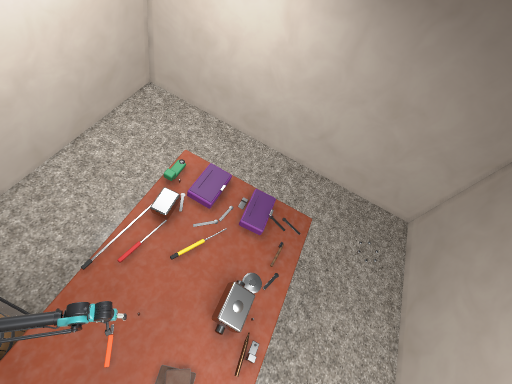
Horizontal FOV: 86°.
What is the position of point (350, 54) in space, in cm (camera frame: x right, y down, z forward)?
(88.5, -128.8, 257.5)

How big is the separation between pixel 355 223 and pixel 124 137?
119.41 inches

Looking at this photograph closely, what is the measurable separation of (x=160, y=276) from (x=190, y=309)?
0.969 feet

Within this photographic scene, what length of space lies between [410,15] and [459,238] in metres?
2.16

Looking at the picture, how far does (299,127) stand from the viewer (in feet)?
11.14

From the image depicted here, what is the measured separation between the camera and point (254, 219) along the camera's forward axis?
2168mm

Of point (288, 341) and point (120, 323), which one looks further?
point (288, 341)

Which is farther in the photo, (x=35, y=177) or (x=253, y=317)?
(x=35, y=177)

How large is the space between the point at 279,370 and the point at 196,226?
1.51 m

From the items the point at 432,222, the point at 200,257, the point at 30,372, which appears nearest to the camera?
the point at 30,372

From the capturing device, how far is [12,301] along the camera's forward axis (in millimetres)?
2150

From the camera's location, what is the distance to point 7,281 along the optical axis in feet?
7.24

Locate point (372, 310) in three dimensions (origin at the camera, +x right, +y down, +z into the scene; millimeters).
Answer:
(1262, 1284, 2979)

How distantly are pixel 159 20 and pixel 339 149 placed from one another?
8.405 ft

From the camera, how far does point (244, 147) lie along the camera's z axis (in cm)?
368.8

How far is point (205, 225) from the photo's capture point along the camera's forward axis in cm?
211.9

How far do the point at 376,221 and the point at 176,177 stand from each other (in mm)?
2711

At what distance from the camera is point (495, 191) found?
270.0 cm

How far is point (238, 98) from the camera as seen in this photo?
3444 mm

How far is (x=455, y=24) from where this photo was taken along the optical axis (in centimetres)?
212.8

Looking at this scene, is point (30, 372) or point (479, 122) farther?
point (479, 122)

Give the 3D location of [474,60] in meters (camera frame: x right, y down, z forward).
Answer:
(1.782, -1.072, 2.242)

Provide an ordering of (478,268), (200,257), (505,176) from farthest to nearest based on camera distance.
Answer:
1. (505,176)
2. (478,268)
3. (200,257)
